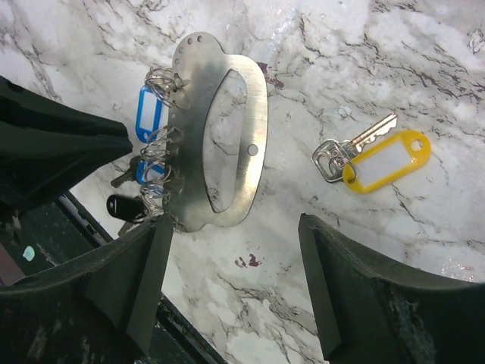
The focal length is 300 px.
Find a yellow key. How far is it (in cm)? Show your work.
Pixel: (405, 152)
Opposite edges: (378, 145), (396, 179)
Size in pixels = sqrt((396 - 378)**2 + (179 - 145)**2) = 38 px
True size ~ 2.2 cm
Distance from the camera = focal length * true size / size in pixels = 300 * 2.2 / 38 = 17.4 cm
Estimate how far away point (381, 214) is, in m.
0.176
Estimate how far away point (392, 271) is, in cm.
7.5
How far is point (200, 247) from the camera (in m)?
0.242
